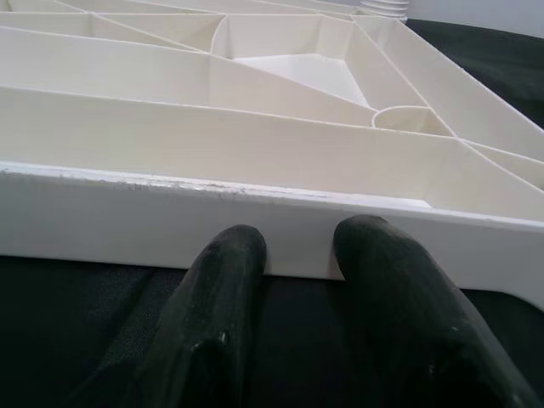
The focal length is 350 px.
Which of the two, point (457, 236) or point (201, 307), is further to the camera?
point (457, 236)

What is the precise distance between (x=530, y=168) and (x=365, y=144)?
6.4 centimetres

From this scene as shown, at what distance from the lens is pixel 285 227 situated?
0.100 m

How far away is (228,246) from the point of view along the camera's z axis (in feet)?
0.259

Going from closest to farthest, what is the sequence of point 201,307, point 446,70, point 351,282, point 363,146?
1. point 201,307
2. point 351,282
3. point 363,146
4. point 446,70

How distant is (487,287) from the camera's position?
11.3 centimetres

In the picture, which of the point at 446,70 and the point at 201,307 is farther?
the point at 446,70

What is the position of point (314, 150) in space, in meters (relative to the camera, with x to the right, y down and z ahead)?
(0.016, -0.018, 0.123)

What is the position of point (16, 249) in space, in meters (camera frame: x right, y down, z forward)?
(-0.080, 0.015, 0.106)

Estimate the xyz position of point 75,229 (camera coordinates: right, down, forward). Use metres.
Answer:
(-0.059, 0.009, 0.102)

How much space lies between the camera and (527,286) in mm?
111

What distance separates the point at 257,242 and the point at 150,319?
3.9cm

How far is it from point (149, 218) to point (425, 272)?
0.237 ft

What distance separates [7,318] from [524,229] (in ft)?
0.484

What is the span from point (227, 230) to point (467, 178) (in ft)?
0.313

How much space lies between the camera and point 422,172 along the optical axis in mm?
133

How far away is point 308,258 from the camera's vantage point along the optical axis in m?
0.106

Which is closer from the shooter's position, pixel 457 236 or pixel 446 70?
pixel 457 236

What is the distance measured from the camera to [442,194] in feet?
0.442

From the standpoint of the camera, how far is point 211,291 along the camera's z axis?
2.52 inches

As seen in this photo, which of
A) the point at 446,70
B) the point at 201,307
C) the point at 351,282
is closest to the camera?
the point at 201,307

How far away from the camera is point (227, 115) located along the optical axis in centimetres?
11.7

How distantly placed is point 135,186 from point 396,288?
0.223 feet
